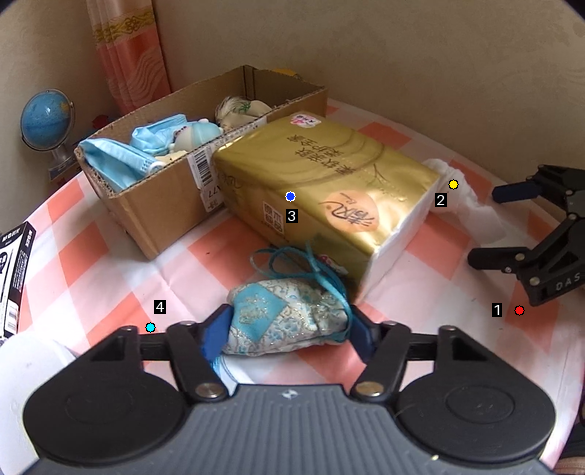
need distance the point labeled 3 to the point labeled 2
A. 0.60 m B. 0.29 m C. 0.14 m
C.
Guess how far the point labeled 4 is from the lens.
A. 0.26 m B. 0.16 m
B.
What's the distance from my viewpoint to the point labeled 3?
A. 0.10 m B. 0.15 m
B.
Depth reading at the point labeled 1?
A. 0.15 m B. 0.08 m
A.
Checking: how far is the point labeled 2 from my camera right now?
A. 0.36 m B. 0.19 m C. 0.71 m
B.
